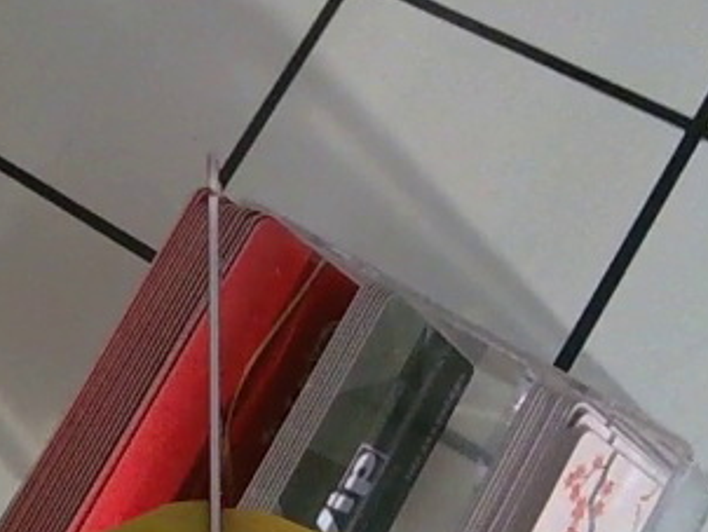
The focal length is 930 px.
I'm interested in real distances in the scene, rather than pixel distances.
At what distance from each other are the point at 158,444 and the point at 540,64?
150 mm

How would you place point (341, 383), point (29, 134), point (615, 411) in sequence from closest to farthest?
1. point (341, 383)
2. point (615, 411)
3. point (29, 134)

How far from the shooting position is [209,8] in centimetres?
26.6

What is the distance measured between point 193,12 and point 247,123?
39 mm

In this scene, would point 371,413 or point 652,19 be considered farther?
point 652,19

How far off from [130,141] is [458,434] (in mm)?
126

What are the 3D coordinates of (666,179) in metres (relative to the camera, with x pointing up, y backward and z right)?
(0.022, -0.249, 0.078)

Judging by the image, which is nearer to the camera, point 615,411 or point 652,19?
point 615,411

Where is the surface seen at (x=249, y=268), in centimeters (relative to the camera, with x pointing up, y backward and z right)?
(0.0, -17.4, -2.0)

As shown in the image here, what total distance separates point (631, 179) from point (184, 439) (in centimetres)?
13.9

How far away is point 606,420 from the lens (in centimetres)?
19.2

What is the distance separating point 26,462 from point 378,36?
152mm

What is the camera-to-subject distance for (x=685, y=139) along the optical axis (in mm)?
251

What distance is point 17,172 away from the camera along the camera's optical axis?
260mm

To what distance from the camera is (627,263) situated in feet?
0.81

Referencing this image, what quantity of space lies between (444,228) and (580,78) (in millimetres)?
54

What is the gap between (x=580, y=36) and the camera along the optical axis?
25.8 centimetres

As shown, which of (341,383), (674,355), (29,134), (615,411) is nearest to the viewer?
(341,383)

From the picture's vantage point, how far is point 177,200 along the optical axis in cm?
25.5

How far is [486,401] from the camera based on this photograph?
0.638ft

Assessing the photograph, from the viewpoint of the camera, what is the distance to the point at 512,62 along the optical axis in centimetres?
25.8

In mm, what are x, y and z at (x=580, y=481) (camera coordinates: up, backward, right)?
(-41, -190, 42)

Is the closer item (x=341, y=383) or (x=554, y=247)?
(x=341, y=383)
